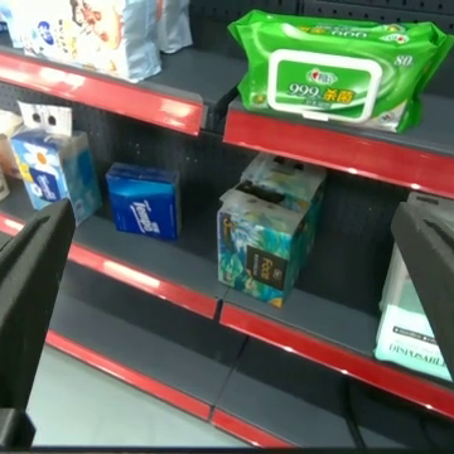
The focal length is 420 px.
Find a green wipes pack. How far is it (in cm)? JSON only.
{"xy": [338, 69], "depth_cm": 42.6}
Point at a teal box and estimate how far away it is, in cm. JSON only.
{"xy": [271, 227], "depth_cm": 66.8}
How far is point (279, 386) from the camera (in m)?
1.07
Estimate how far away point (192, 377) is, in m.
1.11
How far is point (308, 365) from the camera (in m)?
1.11
